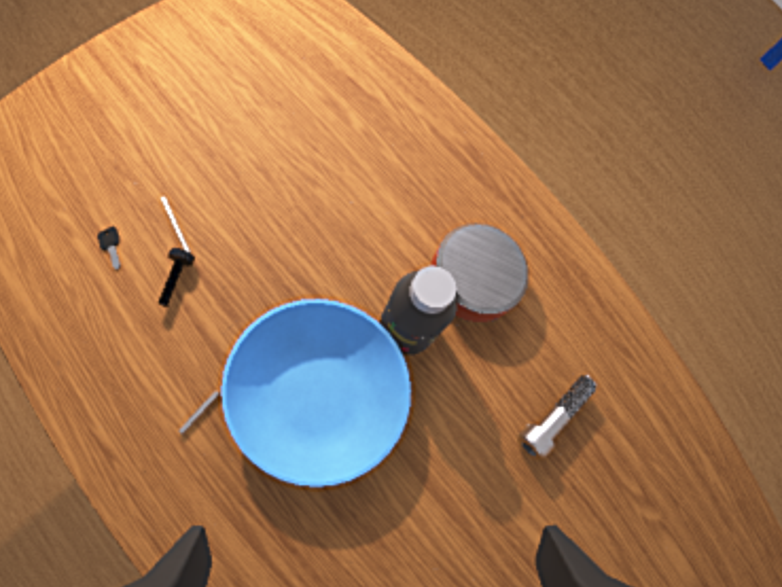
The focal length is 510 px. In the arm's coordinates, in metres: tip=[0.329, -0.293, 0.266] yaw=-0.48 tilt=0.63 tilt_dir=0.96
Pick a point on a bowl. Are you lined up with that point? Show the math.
Bowl: pixel (316, 393)
Spot straight below the gripper: (332, 496)
Offset right in the image ≈ -0.015 m
Offset up in the image ≈ 0.085 m
Image right, in the arm's axes = (cos(yaw), sin(yaw)) = (cos(-0.48), sin(-0.48)) = (0.887, -0.462)
Image up, in the arm's axes = (-sin(yaw), cos(yaw)) = (0.462, 0.887)
Move = offset right × image right + offset up × image up = -0.015 × (0.887, -0.462) + 0.085 × (0.462, 0.887) = (0.026, 0.082) m
New position = tip + move = (0.329, -0.293) + (0.026, 0.082) = (0.355, -0.211) m
Length of the move = √(0.026² + 0.082²) = 0.086 m
Lined up (within 0.02 m)? 0.086 ≥ 0.02, so no
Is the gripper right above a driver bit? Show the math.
Driver bit: pixel (200, 412)
Spot straight below the gripper: (332, 496)
Offset right in the image ≈ -0.110 m
Offset up in the image ≈ 0.067 m
Image right, in the arm's axes = (cos(yaw), sin(yaw)) = (cos(-0.48), sin(-0.48)) = (0.887, -0.462)
Image up, in the arm's axes = (-sin(yaw), cos(yaw)) = (0.462, 0.887)
Move = offset right × image right + offset up × image up = -0.110 × (0.887, -0.462) + 0.067 × (0.462, 0.887) = (-0.067, 0.110) m
New position = tip + move = (0.329, -0.293) + (-0.067, 0.110) = (0.262, -0.183) m
Length of the move = √((-0.067)² + 0.110²) = 0.129 m
Lined up (within 0.02 m)? 0.129 ≥ 0.02, so no
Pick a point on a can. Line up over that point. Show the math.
Can: pixel (484, 270)
Spot straight below the gripper: (332, 496)
Offset right in the image ≈ 0.124 m
Offset up in the image ≈ 0.189 m
Image right, in the arm's axes = (cos(yaw), sin(yaw)) = (cos(-0.48), sin(-0.48)) = (0.887, -0.462)
Image up, in the arm's axes = (-sin(yaw), cos(yaw)) = (0.462, 0.887)
Move = offset right × image right + offset up × image up = 0.124 × (0.887, -0.462) + 0.189 × (0.462, 0.887) = (0.197, 0.110) m
New position = tip + move = (0.329, -0.293) + (0.197, 0.110) = (0.526, -0.183) m
Length of the move = √(0.197² + 0.110²) = 0.226 m
Already lined up (within 0.02 m)? 0.226 ≥ 0.02, so no
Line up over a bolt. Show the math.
Bolt: pixel (556, 420)
Spot straight below the gripper: (332, 496)
Offset right in the image ≈ 0.187 m
Offset up in the image ≈ 0.061 m
Image right, in the arm's axes = (cos(yaw), sin(yaw)) = (cos(-0.48), sin(-0.48)) = (0.887, -0.462)
Image up, in the arm's axes = (-sin(yaw), cos(yaw)) = (0.462, 0.887)
Move = offset right × image right + offset up × image up = 0.187 × (0.887, -0.462) + 0.061 × (0.462, 0.887) = (0.194, -0.032) m
New position = tip + move = (0.329, -0.293) + (0.194, -0.032) = (0.523, -0.325) m
Length of the move = √(0.194² + (-0.032)²) = 0.197 m
Already lined up (within 0.02 m)? 0.197 ≥ 0.02, so no
